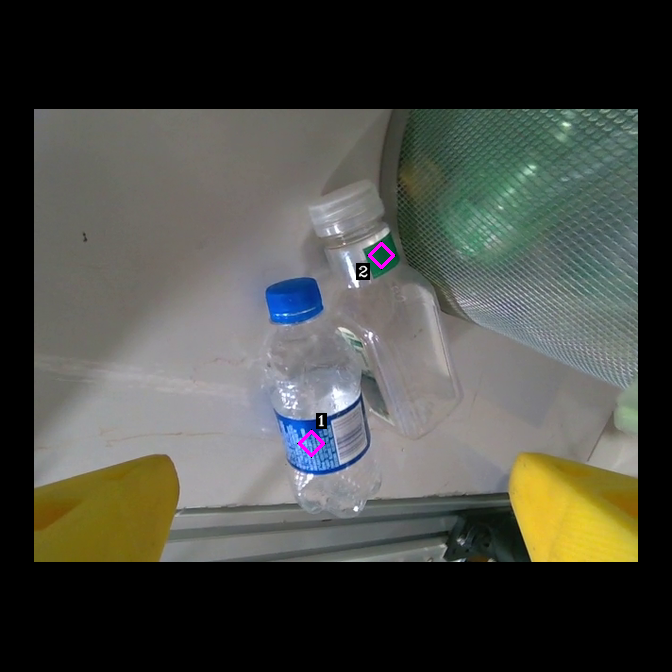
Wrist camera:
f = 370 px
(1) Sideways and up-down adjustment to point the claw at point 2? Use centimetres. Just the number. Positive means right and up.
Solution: +2.3, +2.0
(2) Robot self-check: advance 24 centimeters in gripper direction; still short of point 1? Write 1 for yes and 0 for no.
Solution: 0
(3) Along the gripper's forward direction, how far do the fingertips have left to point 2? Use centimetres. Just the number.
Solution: 14.4
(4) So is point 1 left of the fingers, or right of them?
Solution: left
